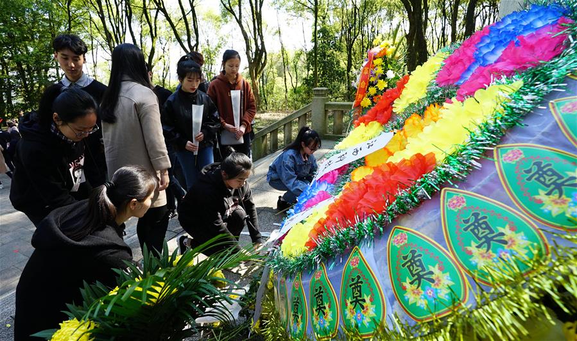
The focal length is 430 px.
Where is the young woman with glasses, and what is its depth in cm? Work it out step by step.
Position in the image: (52, 153)
Endpoints: (33, 222), (73, 89)
Apparent size = √((73 - 33)² + (222 - 89)²) = 139 px
Real size ≈ 77.5 cm
Distance = focal length · real size / apparent size = 430 · 77.5 / 139 = 239.7 cm
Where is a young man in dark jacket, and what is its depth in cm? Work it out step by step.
Position in the image: (79, 79)
Endpoints: (67, 34), (102, 182)
Apparent size = √((102 - 67)² + (182 - 34)²) = 152 px
Real size ≈ 103.6 cm
Distance = focal length · real size / apparent size = 430 · 103.6 / 152 = 293.1 cm
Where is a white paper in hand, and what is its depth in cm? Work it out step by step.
Position in the image: (197, 122)
Endpoints: (195, 154), (198, 105)
Apparent size = √((198 - 195)² + (154 - 105)²) = 49 px
Real size ≈ 41.3 cm
Distance = focal length · real size / apparent size = 430 · 41.3 / 49 = 362.4 cm
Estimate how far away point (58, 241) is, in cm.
179.5
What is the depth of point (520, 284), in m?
1.080
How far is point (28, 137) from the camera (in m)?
2.342
